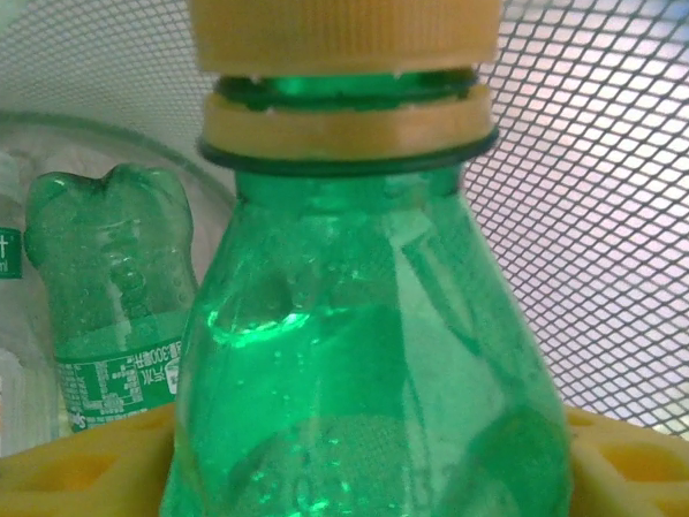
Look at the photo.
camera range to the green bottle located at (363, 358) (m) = 0.066
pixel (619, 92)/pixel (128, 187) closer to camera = pixel (128, 187)
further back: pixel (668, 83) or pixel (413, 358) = pixel (668, 83)
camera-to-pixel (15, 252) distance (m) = 0.169
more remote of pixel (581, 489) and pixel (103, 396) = pixel (103, 396)
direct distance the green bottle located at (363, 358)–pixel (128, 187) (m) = 0.157
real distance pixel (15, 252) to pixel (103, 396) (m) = 0.063
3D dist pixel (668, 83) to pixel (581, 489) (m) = 0.332
